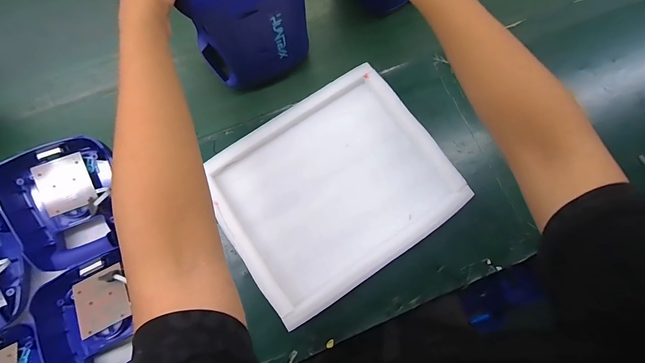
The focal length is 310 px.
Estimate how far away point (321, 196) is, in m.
0.48
